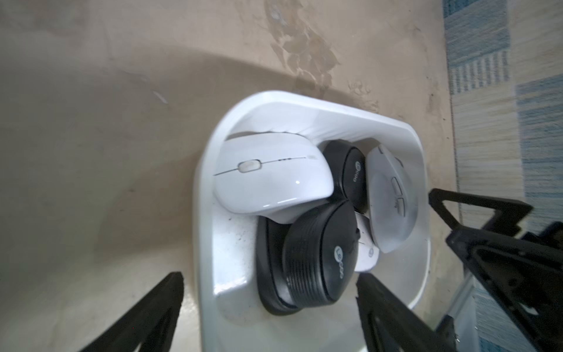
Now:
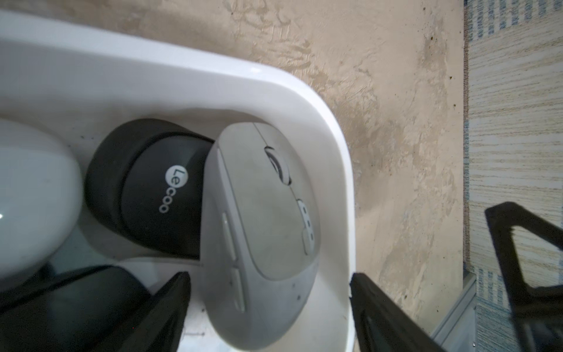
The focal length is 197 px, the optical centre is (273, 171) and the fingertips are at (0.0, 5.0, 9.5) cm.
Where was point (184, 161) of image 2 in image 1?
[359, 159]
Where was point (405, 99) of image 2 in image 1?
[421, 134]
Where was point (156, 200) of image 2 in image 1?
[352, 175]
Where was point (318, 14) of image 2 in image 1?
[380, 86]
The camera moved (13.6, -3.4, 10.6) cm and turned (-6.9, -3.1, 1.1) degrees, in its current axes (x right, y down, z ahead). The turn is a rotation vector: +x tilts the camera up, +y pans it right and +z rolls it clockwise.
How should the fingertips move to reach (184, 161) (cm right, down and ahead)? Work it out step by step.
In image 1: (359, 159)
Lens distortion: small
Without the rotation = (359, 159) rotated by (6.9, 3.1, -1.1) degrees = (373, 132)
Shift in x = 373 - 184 = 189 px
Pixels from centre = 373 - 273 = 100 px
Depth = (focal length × move right - pixels from centre × move ahead) / shift = (197 × 13.6 - 100 × 10.6) / 189 = (2679.2 - 1060) / 189 = 1619.2 / 189 = 8.6 cm
Right of the camera = (x - centre x) × depth / focal length = (184 - 273) × 8.6 / 197 = -3.9 cm
Down from the camera = (y - centre y) × depth / focal length = (161 - 171) × 8.6 / 197 = -0.4 cm
From the fingertips = (right, down, depth) - fingertips = (-3.9, -0.4, 8.6) - (0.0, 5.0, 9.5) = (-3.9, -5.4, -0.9) cm
Would the fingertips close on that exact spot? no
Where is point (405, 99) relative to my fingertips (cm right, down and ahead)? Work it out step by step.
In image 1: (421, 134)
Lens distortion: small
Without the rotation = (421, 134) rotated by (6.9, 3.1, -1.1) degrees = (443, 103)
Shift in x = 443 - 405 = 38 px
Pixels from centre = 443 - 273 = 170 px
Depth = (focal length × move right - pixels from centre × move ahead) / shift = (197 × 13.6 - 170 × 10.6) / 38 = (2679.2 - 1802) / 38 = 877.2 / 38 = 23.1 cm
Right of the camera ≈ 15.5 cm
Down from the camera ≈ -7.9 cm
From the fingertips = (right, down, depth) - fingertips = (15.5, -7.9, 23.1) - (0.0, 5.0, 9.5) = (15.5, -12.9, 13.6) cm
Would the fingertips close on that exact spot? no
